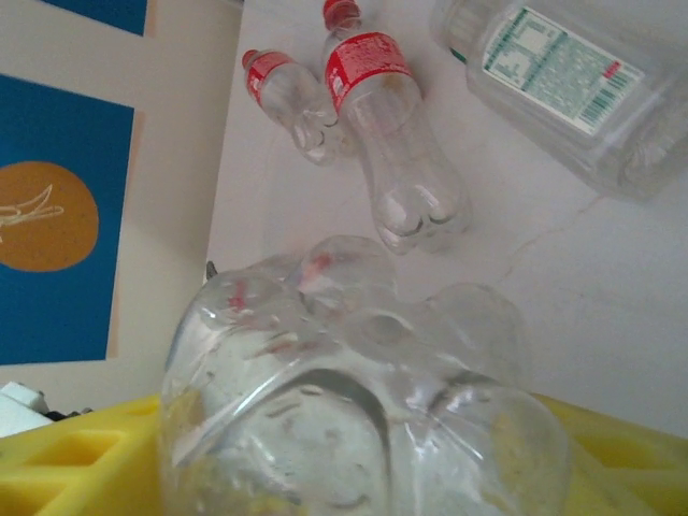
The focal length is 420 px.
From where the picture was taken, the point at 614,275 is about 205 mm away.
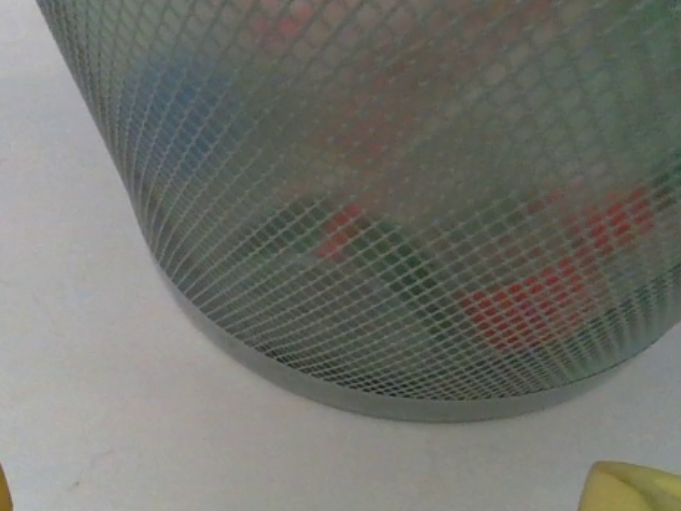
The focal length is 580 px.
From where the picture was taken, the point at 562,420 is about 175 mm away.
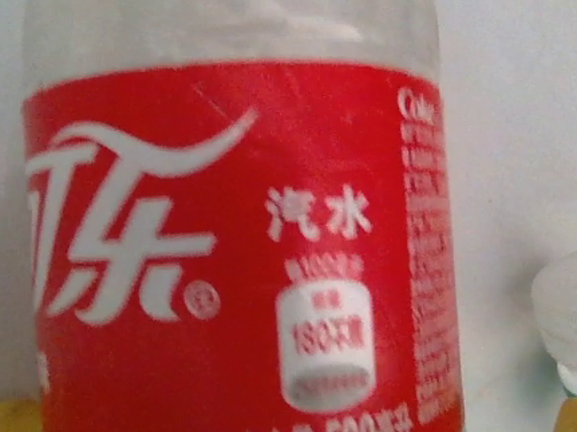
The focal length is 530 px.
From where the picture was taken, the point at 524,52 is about 170 mm away.
